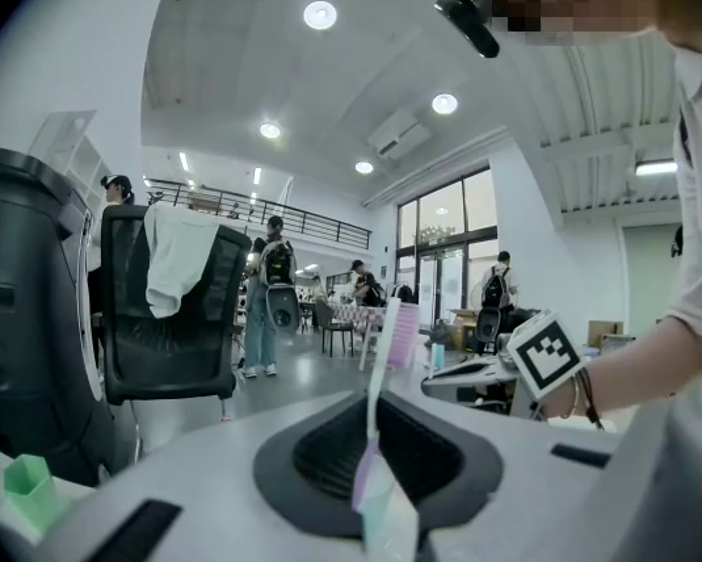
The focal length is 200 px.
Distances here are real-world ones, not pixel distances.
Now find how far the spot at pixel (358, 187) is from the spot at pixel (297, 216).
~233 cm.
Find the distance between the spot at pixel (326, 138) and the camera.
~458 cm.
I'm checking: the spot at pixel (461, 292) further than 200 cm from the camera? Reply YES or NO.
YES.
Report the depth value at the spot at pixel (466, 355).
~281 cm.
